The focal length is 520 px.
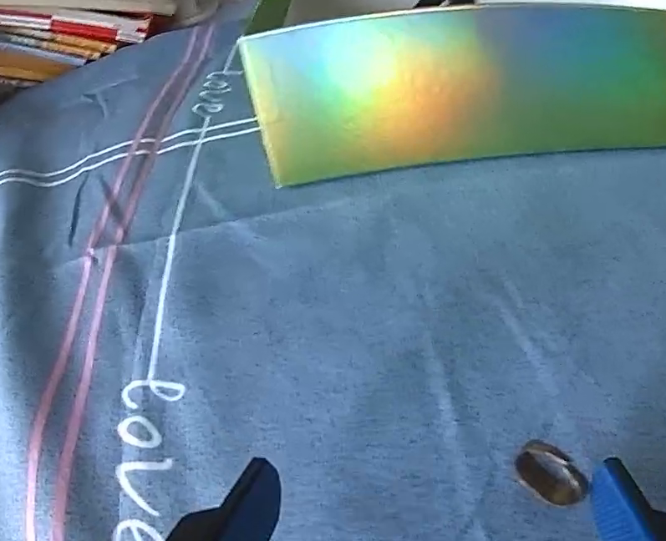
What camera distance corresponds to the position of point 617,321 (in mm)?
147

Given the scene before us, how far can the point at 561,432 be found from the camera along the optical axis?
0.414 ft

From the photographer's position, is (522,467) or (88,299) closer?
(522,467)

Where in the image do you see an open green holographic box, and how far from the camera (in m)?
[515, 75], 0.185 m

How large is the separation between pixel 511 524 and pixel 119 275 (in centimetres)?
18.0

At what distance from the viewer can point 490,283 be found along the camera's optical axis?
0.169 metres

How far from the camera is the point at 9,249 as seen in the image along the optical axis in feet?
0.801

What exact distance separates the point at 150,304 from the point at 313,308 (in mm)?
68

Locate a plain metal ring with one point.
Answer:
[548,472]

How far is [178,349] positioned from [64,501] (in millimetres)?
67

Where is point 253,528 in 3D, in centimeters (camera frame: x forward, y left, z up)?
(9.4, 1.8, -5.1)

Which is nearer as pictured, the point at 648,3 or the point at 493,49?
the point at 493,49

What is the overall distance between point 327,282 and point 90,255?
0.404 ft

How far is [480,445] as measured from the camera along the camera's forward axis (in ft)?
0.425

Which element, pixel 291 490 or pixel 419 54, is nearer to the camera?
pixel 291 490

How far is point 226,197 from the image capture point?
23.4 cm

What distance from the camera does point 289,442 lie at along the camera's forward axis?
142mm

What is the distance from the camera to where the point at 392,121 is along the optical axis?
0.203m

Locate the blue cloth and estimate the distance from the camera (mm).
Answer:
(350, 318), 170 mm

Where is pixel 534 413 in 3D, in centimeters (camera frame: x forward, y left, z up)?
(13.2, -5.6, -4.0)
